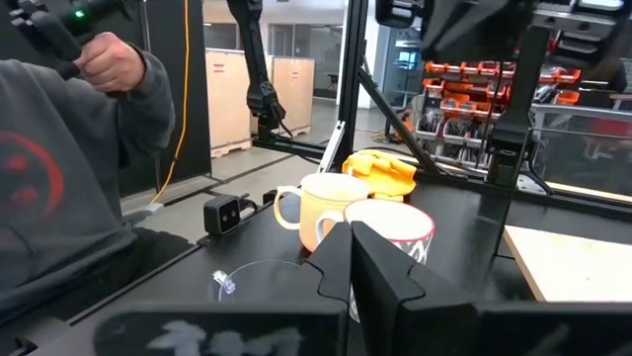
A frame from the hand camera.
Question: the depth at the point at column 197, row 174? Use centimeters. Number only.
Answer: 302.7

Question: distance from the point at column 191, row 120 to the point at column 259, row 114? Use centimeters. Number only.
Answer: 219.1

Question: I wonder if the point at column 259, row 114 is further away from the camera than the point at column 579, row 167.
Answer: nope

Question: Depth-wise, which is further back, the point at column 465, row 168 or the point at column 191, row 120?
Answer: point at column 191, row 120

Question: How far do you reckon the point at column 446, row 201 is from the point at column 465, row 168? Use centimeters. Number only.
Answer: 21.3

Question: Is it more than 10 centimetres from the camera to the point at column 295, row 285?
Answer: nope

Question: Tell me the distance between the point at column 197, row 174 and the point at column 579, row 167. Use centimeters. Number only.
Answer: 287.3

